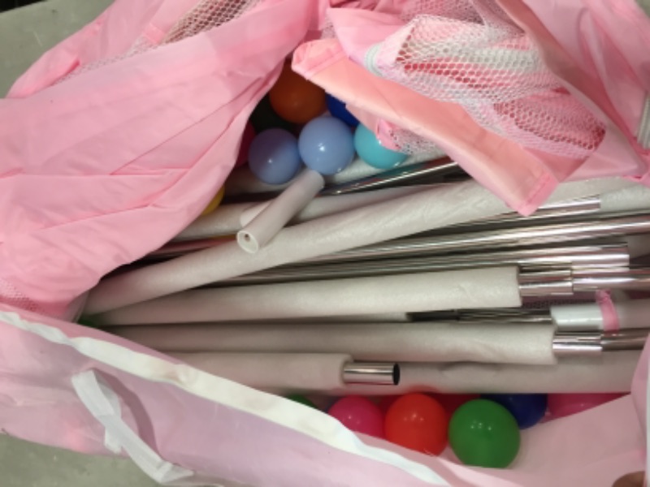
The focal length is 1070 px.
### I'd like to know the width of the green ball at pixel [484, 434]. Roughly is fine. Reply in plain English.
The physical width of the green ball at pixel [484, 434] comes out to 5 centimeters.

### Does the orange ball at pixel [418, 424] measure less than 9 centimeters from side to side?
Yes.

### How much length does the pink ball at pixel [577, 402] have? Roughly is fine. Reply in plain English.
Measured end to end, the pink ball at pixel [577, 402] is approximately 6 centimeters.

